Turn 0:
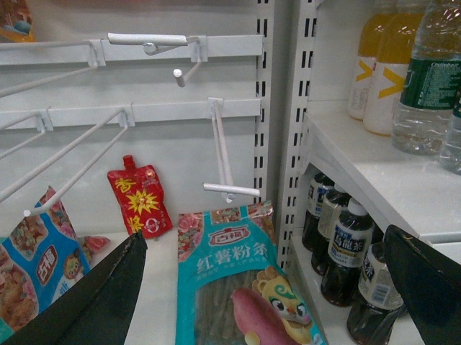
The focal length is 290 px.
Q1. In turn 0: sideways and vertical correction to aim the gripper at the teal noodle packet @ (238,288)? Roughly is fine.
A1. 6 mm left; 290 mm down

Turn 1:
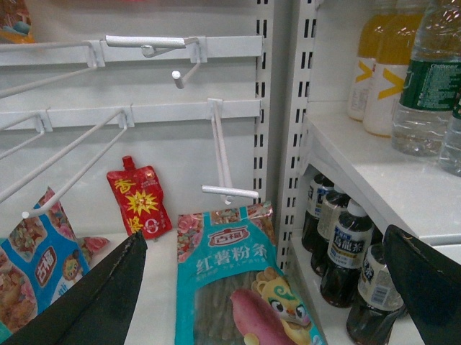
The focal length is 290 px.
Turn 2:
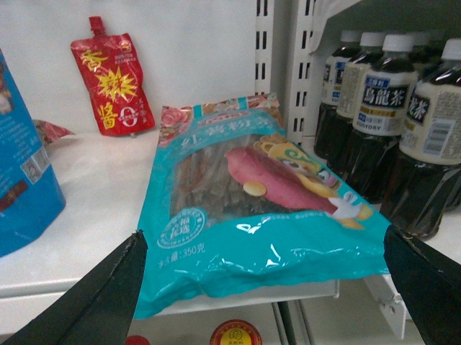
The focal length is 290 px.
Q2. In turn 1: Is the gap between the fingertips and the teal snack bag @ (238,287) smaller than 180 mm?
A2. no

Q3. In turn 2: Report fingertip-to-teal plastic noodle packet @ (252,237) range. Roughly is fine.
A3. 118 mm

